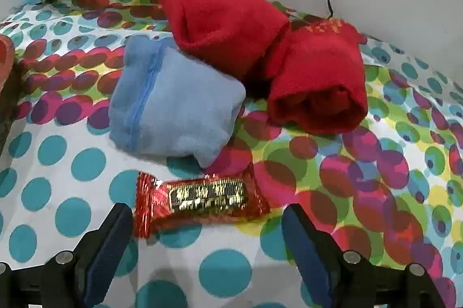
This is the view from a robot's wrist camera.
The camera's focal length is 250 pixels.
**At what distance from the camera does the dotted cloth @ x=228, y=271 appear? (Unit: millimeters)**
106 mm

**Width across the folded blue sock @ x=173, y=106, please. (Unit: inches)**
2.6 in

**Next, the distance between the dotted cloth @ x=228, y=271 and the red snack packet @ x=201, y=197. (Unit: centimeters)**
3.8 cm

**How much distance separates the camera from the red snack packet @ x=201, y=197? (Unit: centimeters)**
11.3 cm

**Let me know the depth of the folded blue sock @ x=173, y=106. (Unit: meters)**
0.118 m

